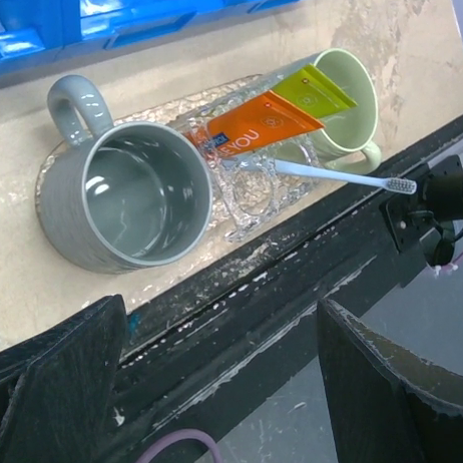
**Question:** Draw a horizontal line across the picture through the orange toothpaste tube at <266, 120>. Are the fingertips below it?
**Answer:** Yes.

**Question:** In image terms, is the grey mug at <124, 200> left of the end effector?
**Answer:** Yes.

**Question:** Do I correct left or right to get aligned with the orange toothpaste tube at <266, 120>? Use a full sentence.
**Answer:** With the gripper as reference, the orange toothpaste tube at <266, 120> sits to the right.

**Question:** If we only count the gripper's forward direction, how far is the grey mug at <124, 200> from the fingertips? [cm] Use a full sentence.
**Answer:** Along the tool axis, the grey mug at <124, 200> sits beyond the tool tip by 16.6 cm.

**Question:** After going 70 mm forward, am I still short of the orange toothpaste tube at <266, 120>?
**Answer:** Yes.

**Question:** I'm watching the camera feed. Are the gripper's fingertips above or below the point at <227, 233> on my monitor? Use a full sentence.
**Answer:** The gripper's fingertips appear below the point at <227, 233> in the picture.

